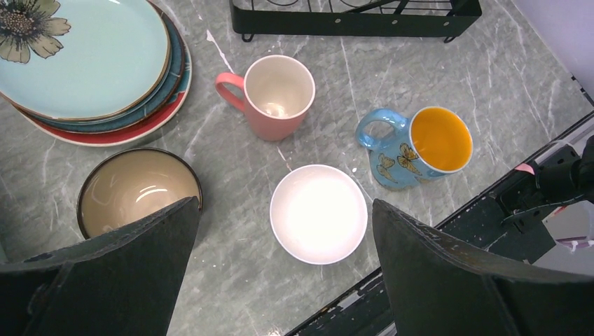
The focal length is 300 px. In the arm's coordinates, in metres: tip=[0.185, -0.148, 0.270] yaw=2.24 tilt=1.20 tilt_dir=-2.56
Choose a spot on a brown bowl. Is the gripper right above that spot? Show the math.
Brown bowl: at (143, 178)
Spot straight below the gripper: (248, 242)
Error right in the image ~ -0.129 m
Error up in the image ~ 0.066 m
Image right, in the arm's axes = (cos(yaw), sin(yaw)) = (cos(2.24), sin(2.24)) = (-0.620, 0.784)
Image up, in the arm's axes = (-sin(yaw), cos(yaw)) = (-0.784, -0.620)
Move = error right * image right + error up * image up = -0.129 * (-0.620, 0.784) + 0.066 * (-0.784, -0.620) = (0.028, -0.142) m
New position = tip + move = (0.185, -0.148) + (0.028, -0.142) = (0.213, -0.290) m
Length of the move = sqrt(0.028**2 + (-0.142)**2) = 0.145 m
Lined up (within 0.02 m)? 0.145 >= 0.02, so no
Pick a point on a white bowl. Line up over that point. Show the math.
White bowl: at (318, 206)
Spot straight below the gripper: (248, 242)
Error right in the image ~ 0.085 m
Error up in the image ~ 0.044 m
Image right, in the arm's axes = (cos(yaw), sin(yaw)) = (cos(2.24), sin(2.24)) = (-0.620, 0.784)
Image up, in the arm's axes = (-sin(yaw), cos(yaw)) = (-0.784, -0.620)
Move = error right * image right + error up * image up = 0.085 * (-0.620, 0.784) + 0.044 * (-0.784, -0.620) = (-0.087, 0.039) m
New position = tip + move = (0.185, -0.148) + (-0.087, 0.039) = (0.098, -0.109) m
Length of the move = sqrt((-0.087)**2 + 0.039**2) = 0.095 m
Lined up to begin with (within 0.02 m)? 0.095 >= 0.02, so no
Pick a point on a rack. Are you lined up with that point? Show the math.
Rack: at (322, 17)
Spot straight below the gripper: (248, 242)
Error right in the image ~ 0.084 m
Error up in the image ~ 0.316 m
Image right, in the arm's axes = (cos(yaw), sin(yaw)) = (cos(2.24), sin(2.24)) = (-0.620, 0.784)
Image up, in the arm's axes = (-sin(yaw), cos(yaw)) = (-0.784, -0.620)
Move = error right * image right + error up * image up = 0.084 * (-0.620, 0.784) + 0.316 * (-0.784, -0.620) = (-0.300, -0.130) m
New position = tip + move = (0.185, -0.148) + (-0.300, -0.130) = (-0.115, -0.278) m
Length of the move = sqrt((-0.300)**2 + (-0.130)**2) = 0.327 m
Lined up (within 0.02 m)? 0.327 >= 0.02, so no
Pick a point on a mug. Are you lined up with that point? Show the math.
Mug: at (438, 136)
Spot straight below the gripper: (248, 242)
Error right in the image ~ 0.233 m
Error up in the image ~ 0.135 m
Image right, in the arm's axes = (cos(yaw), sin(yaw)) = (cos(2.24), sin(2.24)) = (-0.620, 0.784)
Image up, in the arm's axes = (-sin(yaw), cos(yaw)) = (-0.784, -0.620)
Move = error right * image right + error up * image up = 0.233 * (-0.620, 0.784) + 0.135 * (-0.784, -0.620) = (-0.250, 0.099) m
New position = tip + move = (0.185, -0.148) + (-0.250, 0.099) = (-0.065, -0.049) m
Length of the move = sqrt((-0.250)**2 + 0.099**2) = 0.269 m
Lined up (within 0.02 m)? 0.269 >= 0.02, so no
